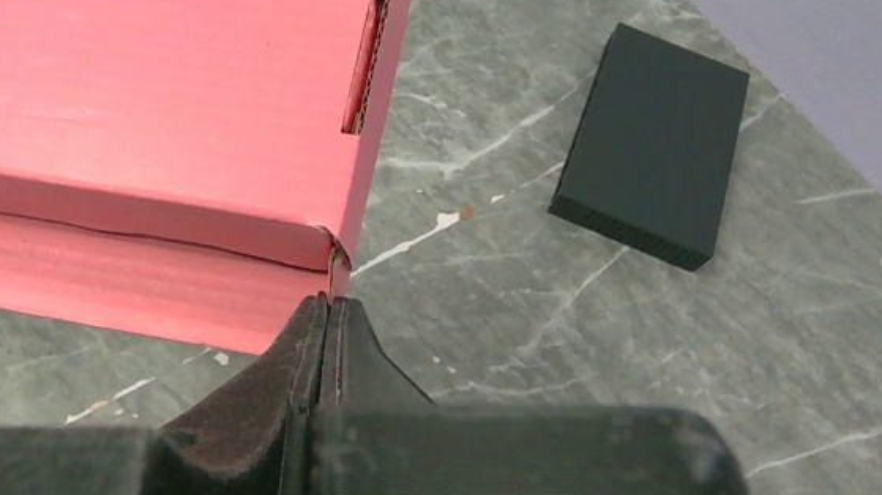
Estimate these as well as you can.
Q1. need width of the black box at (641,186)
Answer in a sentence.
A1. The black box at (641,186) has a width of 101 millimetres.

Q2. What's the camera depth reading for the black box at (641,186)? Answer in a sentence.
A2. The depth of the black box at (641,186) is 433 millimetres.

